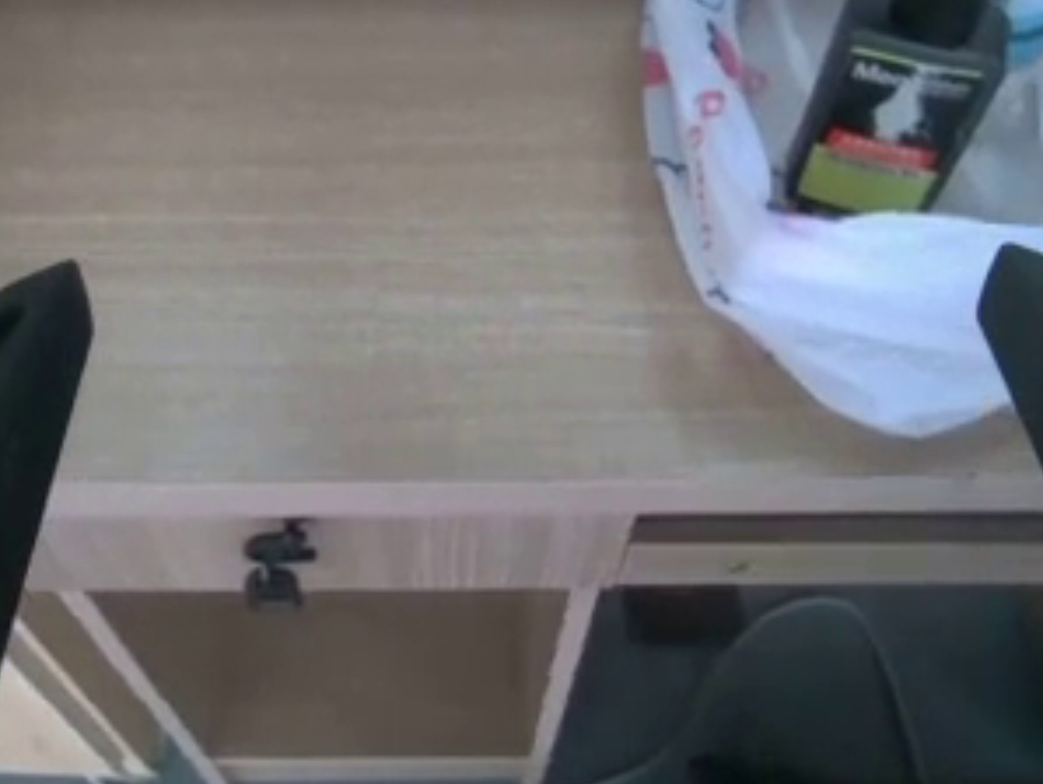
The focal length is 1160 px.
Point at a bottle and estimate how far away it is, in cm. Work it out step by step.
Position in the image: (918, 47)
Opposite edges: (832, 46), (986, 104)
Apparent size = sqrt((986 - 832)**2 + (104 - 46)**2) = 165 px
Physical size ~ 6.1 cm
Depth = focal length * physical size / apparent size = 1160 * 6.1 / 165 = 42.9 cm
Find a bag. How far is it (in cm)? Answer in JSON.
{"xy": [855, 288], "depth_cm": 38.6}
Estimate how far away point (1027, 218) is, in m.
0.48
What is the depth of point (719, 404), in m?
0.45
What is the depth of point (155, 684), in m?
0.75
